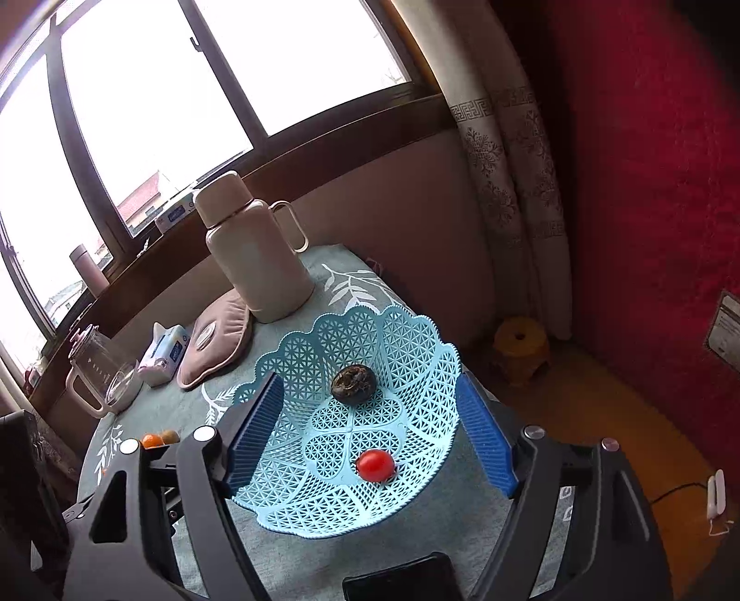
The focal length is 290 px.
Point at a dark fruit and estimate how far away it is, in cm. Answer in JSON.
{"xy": [355, 383], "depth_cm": 24.9}
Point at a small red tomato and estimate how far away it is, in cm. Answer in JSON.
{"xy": [376, 466], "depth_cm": 18.0}
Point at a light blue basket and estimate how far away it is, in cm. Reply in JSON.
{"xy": [306, 489], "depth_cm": 19.6}
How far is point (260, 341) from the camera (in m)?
0.407
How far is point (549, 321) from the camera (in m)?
0.870
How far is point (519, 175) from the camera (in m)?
0.642
